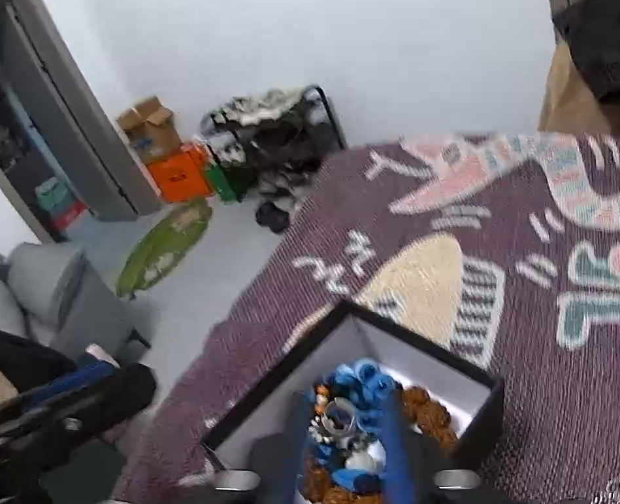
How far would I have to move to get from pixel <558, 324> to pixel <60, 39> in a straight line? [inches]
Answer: approx 108.9 inches
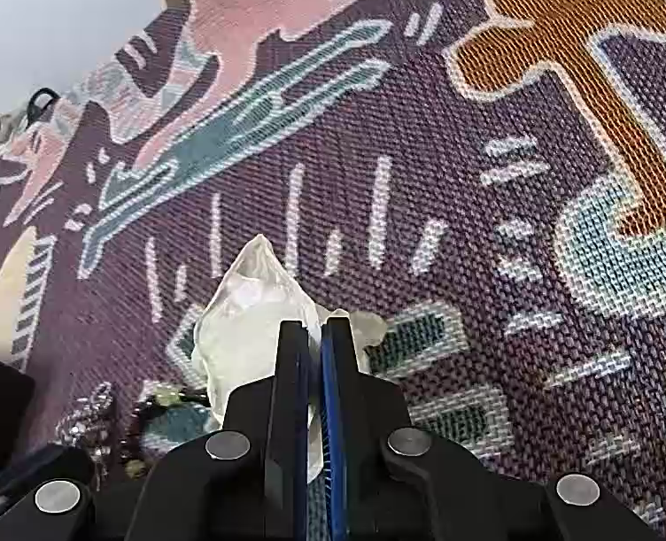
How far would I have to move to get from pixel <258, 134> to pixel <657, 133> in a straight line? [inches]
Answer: approx 7.8 inches
